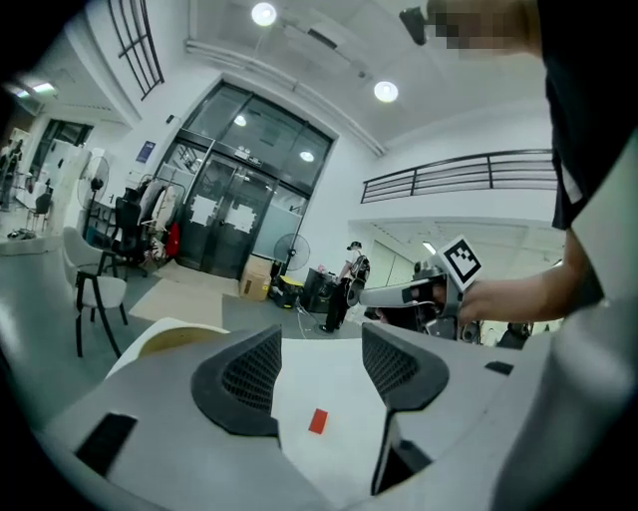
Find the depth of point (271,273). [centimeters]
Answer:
Roughly 347.4 cm from the viewpoint.
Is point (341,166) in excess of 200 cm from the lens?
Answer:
Yes
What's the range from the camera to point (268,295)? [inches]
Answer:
Depth: 116.7 in.
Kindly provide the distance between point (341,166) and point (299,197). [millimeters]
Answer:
I get 1445 mm.
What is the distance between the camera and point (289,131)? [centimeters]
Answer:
Depth: 321.2 cm.
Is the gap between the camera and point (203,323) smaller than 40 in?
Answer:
No
